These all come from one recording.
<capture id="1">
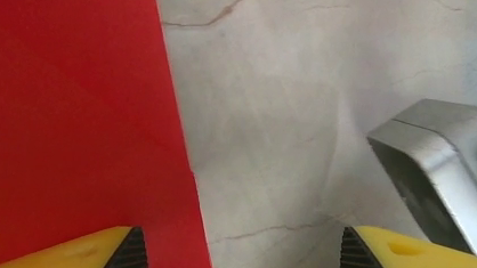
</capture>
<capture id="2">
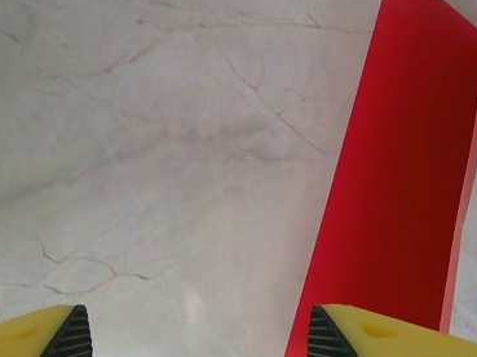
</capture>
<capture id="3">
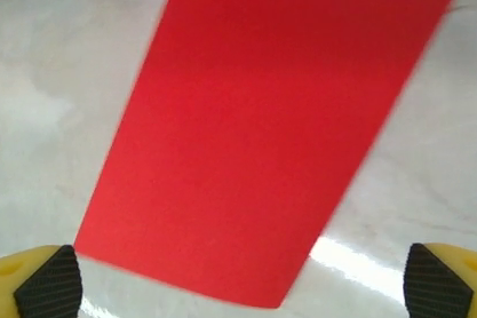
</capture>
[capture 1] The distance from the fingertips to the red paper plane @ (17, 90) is 5 centimetres.
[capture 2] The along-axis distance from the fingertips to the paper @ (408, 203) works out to 13 centimetres.
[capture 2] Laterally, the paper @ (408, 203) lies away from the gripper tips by 10 centimetres right.
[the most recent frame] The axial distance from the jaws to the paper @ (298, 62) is 11 centimetres.
